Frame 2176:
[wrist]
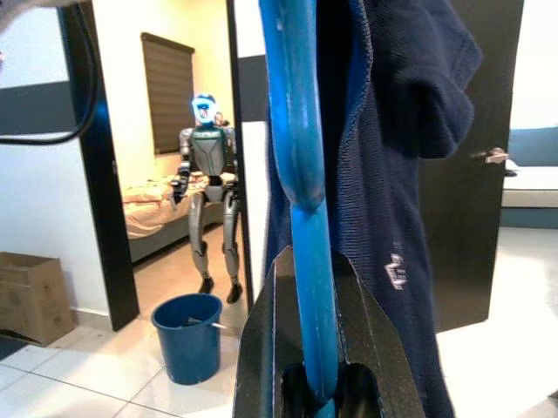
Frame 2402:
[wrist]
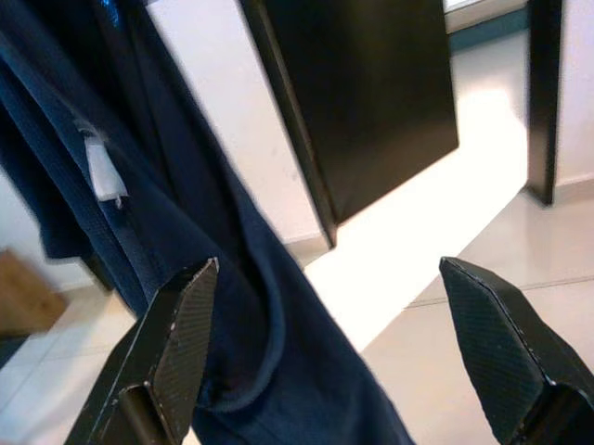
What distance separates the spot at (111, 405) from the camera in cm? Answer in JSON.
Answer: {"result_cm": 6.4}
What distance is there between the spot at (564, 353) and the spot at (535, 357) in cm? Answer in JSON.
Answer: {"result_cm": 0.5}
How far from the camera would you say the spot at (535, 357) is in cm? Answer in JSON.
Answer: {"result_cm": 7.1}
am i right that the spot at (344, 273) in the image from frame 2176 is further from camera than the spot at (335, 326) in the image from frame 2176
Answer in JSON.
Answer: {"result": true}
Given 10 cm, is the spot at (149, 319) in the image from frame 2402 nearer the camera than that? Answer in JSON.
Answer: {"result": true}
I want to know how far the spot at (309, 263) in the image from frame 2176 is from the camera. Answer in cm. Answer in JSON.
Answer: {"result_cm": 6.5}
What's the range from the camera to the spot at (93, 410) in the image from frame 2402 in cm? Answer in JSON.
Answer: {"result_cm": 6.4}
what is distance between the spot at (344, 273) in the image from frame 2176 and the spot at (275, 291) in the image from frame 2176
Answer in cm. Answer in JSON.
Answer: {"result_cm": 2.1}
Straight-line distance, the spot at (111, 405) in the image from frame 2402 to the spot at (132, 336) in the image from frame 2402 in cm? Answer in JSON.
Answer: {"result_cm": 1.6}
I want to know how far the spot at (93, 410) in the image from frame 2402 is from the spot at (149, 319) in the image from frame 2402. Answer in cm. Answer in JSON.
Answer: {"result_cm": 2.1}
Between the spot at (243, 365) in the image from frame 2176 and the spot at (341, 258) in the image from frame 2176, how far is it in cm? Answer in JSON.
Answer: {"result_cm": 3.8}
